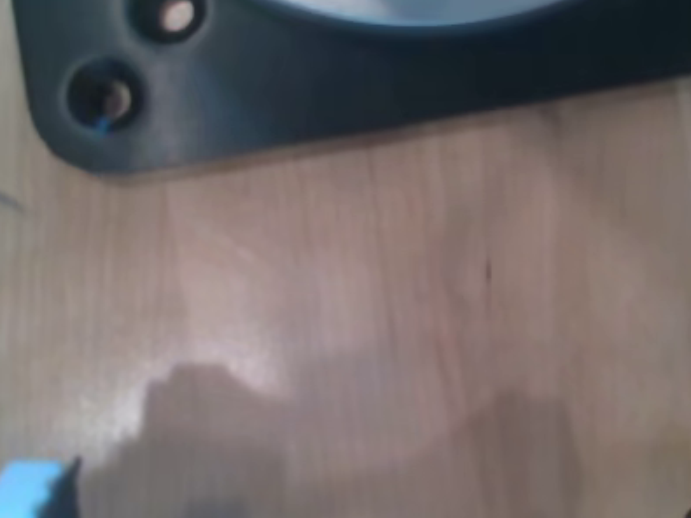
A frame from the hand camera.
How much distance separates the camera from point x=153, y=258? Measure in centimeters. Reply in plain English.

The camera sees point x=153, y=258 at a depth of 17.7 centimeters.

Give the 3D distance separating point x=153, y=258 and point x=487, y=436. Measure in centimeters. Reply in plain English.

Measured point to point, point x=153, y=258 and point x=487, y=436 are 6.2 centimeters apart.

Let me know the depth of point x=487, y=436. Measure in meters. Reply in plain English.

In this image, the depth of point x=487, y=436 is roughly 0.173 meters.

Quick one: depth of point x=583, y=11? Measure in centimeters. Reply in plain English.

The camera is separated from point x=583, y=11 by 15.3 centimeters.

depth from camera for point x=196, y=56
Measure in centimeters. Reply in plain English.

Along the camera's viewing axis, point x=196, y=56 is 17.2 centimeters out.

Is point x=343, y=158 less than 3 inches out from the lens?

Nope

